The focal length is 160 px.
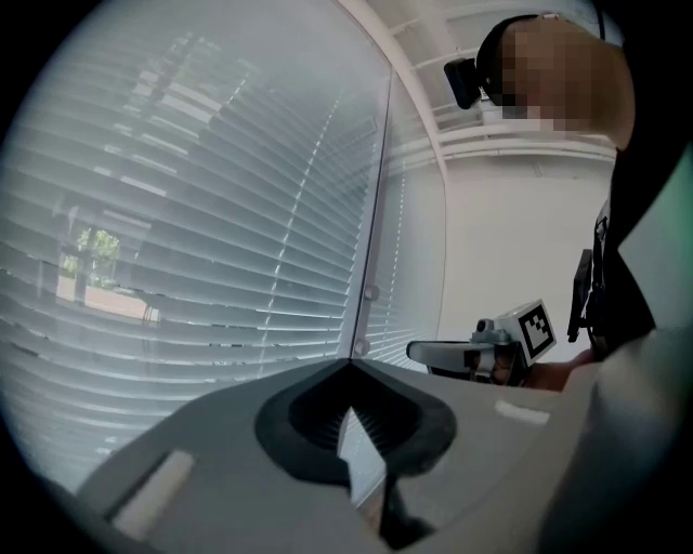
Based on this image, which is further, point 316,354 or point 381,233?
point 381,233

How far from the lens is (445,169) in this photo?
1397 mm

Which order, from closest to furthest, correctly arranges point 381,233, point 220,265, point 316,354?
1. point 220,265
2. point 316,354
3. point 381,233

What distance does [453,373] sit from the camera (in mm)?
172

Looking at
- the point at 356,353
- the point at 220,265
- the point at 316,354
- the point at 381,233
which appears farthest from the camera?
the point at 381,233

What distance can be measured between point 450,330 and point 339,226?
4.088ft

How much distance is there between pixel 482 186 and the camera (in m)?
1.206

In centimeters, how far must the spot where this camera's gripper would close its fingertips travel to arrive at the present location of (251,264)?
15.5

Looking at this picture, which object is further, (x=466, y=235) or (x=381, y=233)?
(x=466, y=235)

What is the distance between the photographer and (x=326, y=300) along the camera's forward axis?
10.65 inches

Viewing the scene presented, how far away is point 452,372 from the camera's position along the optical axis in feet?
0.565

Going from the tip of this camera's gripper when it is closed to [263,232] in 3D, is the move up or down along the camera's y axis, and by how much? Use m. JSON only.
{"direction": "up", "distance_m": 0.108}

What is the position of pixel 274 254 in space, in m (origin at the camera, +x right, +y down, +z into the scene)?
(-0.095, -0.028, 0.199)

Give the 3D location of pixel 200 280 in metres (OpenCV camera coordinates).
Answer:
(-0.151, 0.005, 0.134)

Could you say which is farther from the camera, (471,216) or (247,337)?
(471,216)

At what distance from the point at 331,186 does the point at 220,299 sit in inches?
9.62

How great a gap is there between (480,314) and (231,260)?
1448 mm

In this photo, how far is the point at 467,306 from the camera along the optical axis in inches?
42.65

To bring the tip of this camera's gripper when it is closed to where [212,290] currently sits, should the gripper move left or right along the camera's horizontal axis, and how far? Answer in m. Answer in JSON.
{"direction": "left", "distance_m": 0.152}

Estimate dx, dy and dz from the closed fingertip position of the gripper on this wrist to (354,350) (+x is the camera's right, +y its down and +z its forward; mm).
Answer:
(4, 94, 198)

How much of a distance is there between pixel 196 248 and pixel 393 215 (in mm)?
456

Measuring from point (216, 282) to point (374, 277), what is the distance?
29.4cm

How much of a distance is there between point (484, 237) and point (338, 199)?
1438 millimetres

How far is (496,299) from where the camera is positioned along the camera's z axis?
984mm

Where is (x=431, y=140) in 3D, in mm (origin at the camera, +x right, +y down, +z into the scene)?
(683, -1125, 1028)

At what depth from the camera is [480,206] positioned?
1.183 meters

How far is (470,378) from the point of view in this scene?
161 millimetres
